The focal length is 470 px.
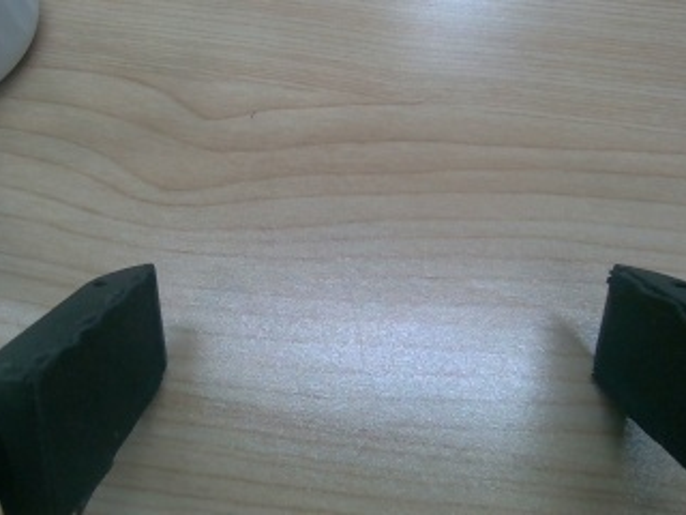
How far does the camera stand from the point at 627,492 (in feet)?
0.304

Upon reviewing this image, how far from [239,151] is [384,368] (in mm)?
69

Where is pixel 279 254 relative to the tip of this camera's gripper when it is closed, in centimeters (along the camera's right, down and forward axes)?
(-2.3, -0.7, 0.1)

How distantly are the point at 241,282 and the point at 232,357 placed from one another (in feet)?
0.058

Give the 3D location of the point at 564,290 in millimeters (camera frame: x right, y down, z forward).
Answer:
(52, 8, 111)

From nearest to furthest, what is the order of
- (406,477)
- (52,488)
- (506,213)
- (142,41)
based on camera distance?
1. (52,488)
2. (406,477)
3. (506,213)
4. (142,41)

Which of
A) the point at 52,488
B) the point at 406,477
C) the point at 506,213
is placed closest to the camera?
the point at 52,488

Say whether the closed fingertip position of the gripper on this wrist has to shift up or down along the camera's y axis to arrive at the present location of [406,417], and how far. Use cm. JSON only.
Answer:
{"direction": "down", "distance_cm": 2.7}

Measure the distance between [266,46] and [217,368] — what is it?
0.325 ft

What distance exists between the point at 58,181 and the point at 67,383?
0.268 feet

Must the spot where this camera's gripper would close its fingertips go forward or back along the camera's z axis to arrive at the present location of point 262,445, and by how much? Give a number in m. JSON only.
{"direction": "back", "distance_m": 0.018}

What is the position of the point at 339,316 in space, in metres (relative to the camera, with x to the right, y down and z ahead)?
(-0.001, 0.013, 0.107)

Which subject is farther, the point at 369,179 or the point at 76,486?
the point at 369,179

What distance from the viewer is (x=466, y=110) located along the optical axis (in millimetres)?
133

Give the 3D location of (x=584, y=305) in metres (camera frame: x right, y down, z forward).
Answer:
(0.056, 0.011, 0.109)

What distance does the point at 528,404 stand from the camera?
99 mm

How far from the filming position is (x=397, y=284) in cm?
11.0

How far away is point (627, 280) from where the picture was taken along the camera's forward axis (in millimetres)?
79

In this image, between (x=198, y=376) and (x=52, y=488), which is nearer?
(x=52, y=488)

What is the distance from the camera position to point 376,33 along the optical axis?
14.6 centimetres

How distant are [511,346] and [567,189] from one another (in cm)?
4.7

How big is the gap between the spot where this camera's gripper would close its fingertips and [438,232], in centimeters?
2.1

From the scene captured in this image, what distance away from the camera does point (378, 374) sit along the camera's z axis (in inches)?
3.99

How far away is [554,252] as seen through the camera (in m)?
0.115

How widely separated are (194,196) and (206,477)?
0.067 metres

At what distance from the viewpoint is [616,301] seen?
0.081 metres

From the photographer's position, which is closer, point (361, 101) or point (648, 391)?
point (648, 391)
